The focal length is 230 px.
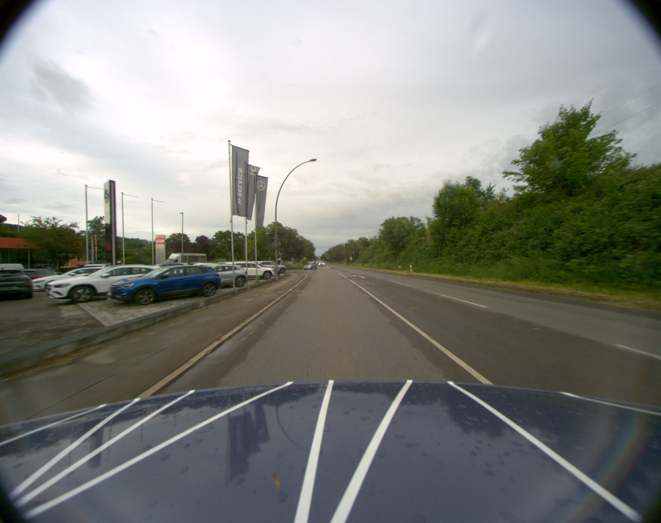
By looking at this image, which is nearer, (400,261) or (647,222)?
(647,222)

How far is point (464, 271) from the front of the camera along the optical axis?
17746mm

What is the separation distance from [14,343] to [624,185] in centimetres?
2238

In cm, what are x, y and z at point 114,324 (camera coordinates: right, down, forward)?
(-684, 191, 731)

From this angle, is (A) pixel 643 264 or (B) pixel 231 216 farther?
(B) pixel 231 216

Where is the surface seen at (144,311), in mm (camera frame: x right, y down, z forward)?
(-7344, 1849, 9115)

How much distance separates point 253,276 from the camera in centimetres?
2065

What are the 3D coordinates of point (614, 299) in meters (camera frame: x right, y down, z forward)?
(8.77, 1.10, 7.20)

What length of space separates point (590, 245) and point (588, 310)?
5359 millimetres

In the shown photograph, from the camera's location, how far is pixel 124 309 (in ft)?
30.8

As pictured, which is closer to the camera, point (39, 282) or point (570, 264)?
point (570, 264)

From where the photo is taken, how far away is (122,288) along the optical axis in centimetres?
924

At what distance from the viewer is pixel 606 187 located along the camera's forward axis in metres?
11.0

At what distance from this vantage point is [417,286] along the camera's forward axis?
13.5 meters

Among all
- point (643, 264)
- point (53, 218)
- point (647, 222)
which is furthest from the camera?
point (53, 218)

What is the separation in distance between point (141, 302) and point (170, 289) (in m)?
1.78

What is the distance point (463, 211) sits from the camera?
21.9 metres

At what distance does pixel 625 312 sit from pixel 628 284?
3.41m

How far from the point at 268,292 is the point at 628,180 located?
18.1m

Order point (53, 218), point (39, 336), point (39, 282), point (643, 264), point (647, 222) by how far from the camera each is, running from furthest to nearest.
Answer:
point (53, 218) > point (39, 282) > point (647, 222) > point (643, 264) > point (39, 336)

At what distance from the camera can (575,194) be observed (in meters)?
13.9

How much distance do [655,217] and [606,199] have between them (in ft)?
12.6

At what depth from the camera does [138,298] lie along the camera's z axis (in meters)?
9.40
